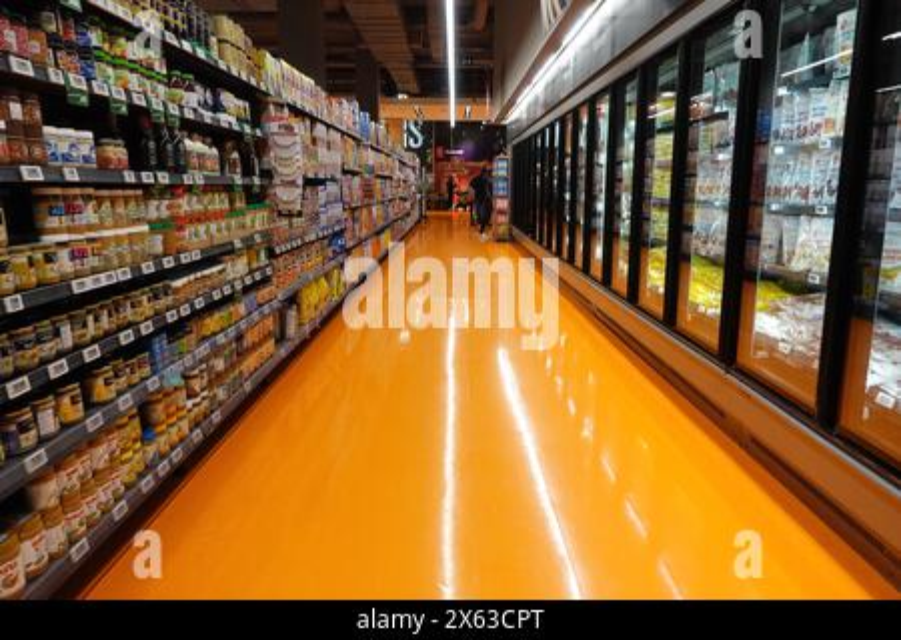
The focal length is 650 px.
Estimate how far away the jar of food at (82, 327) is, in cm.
223.6
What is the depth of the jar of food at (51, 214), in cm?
211.3
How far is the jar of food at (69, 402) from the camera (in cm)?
216.6
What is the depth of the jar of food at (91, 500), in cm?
222.7
